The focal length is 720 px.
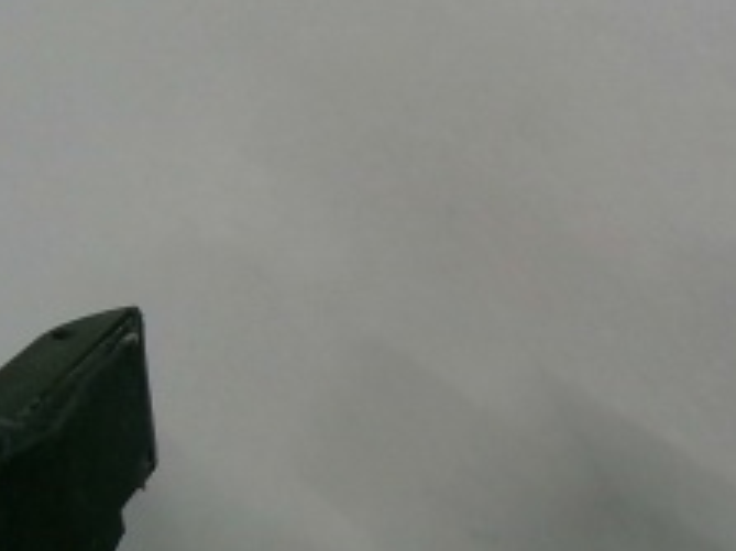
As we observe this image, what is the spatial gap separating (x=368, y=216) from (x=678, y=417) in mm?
73

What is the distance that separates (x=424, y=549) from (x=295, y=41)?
11.2 centimetres

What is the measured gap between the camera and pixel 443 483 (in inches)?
5.17

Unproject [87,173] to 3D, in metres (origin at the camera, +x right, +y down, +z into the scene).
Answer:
(-0.059, -0.021, 0.154)

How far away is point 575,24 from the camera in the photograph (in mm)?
165

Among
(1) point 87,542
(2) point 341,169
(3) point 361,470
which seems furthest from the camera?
(2) point 341,169

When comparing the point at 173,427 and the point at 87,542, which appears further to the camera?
the point at 173,427

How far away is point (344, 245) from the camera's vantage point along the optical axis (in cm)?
14.7

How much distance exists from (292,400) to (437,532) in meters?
0.036

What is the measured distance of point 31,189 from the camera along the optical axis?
0.500ft

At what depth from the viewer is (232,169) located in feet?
0.504

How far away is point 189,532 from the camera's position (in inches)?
5.06

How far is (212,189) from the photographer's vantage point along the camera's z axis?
15.2 centimetres

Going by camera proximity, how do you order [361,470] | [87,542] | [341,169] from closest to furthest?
1. [87,542]
2. [361,470]
3. [341,169]

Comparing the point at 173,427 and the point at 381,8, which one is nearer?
the point at 173,427

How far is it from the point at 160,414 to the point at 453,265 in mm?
64

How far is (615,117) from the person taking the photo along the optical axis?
0.513 ft

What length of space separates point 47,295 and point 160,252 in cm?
2.3

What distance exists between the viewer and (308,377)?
13.9cm

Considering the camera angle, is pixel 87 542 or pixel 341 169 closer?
pixel 87 542

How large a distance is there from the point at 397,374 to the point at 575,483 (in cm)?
3.9

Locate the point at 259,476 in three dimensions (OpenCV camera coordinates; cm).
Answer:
(-2.0, 3.7, 13.2)

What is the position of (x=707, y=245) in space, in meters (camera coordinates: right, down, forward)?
(0.071, -0.006, 0.147)
